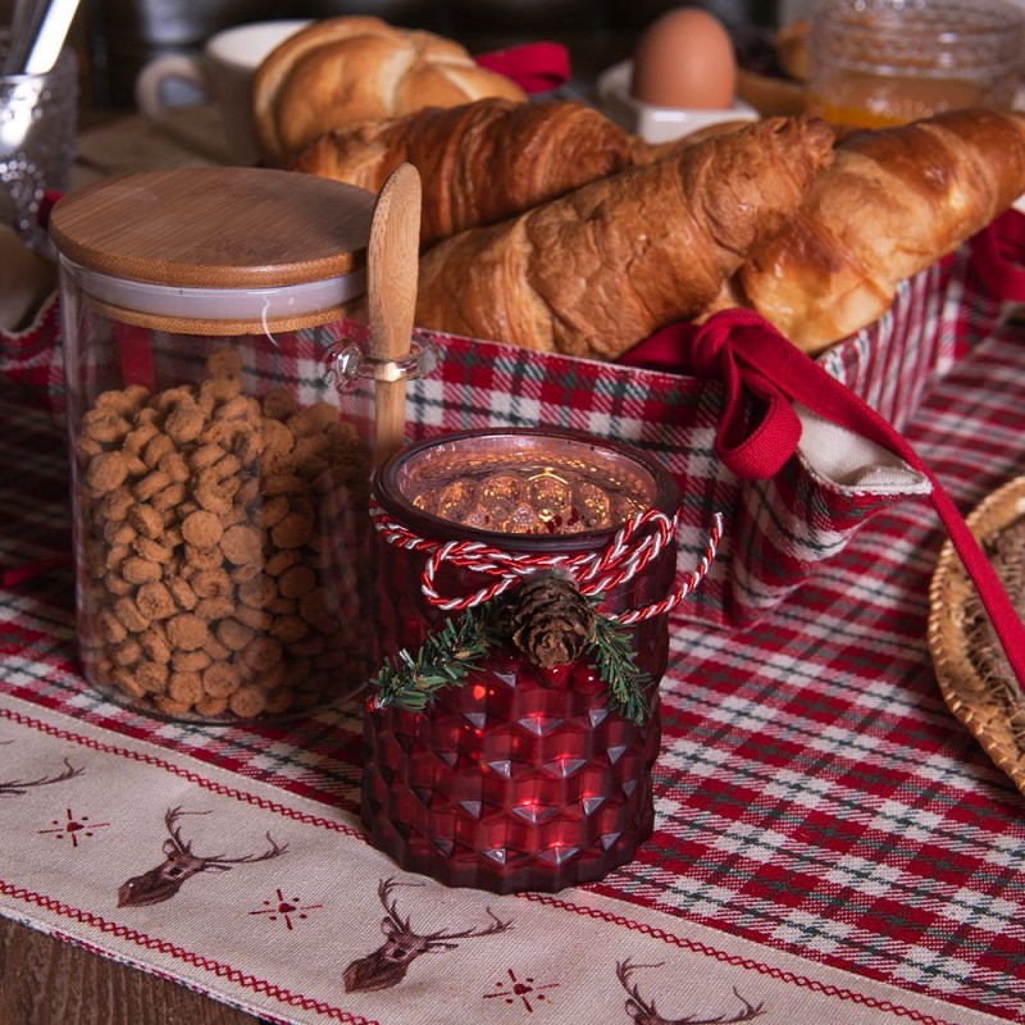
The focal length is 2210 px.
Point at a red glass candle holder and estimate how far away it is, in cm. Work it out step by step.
Position in the image: (509, 710)
Endpoints: (505, 891), (524, 429)
Size in pixels = sqrt((524 - 505)^2 + (891 - 429)^2) = 462 px
True size ≈ 13.1 cm
Distance from the camera = focal length * true size / size in pixels = 2210 * 13.1 / 462 = 62.7 cm
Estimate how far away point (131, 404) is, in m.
0.688
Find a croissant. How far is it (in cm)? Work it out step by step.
Position in the image: (624, 244)
Endpoints: (420, 324), (832, 151)
Size in pixels = sqrt((832 - 420)^2 + (324 - 151)^2) = 447 px
True size ≈ 15.1 cm
Distance from the camera = focal length * true size / size in pixels = 2210 * 15.1 / 447 = 74.7 cm
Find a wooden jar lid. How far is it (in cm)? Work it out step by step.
Position in the image: (212, 240)
Endpoints: (58, 247), (368, 235)
Size in pixels = sqrt((368 - 58)^2 + (247 - 235)^2) = 310 px
True size ≈ 9.3 cm
Distance from the camera = focal length * true size / size in pixels = 2210 * 9.3 / 310 = 66.3 cm
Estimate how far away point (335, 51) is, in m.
0.916
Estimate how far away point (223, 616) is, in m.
0.684
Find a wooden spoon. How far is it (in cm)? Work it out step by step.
Position in the image: (392, 297)
Endpoints: (382, 461), (400, 164)
Size in pixels = sqrt((400 - 382)^2 + (461 - 164)^2) = 298 px
True size ≈ 8.8 cm
Distance from the camera = focal length * true size / size in pixels = 2210 * 8.8 / 298 = 65.3 cm
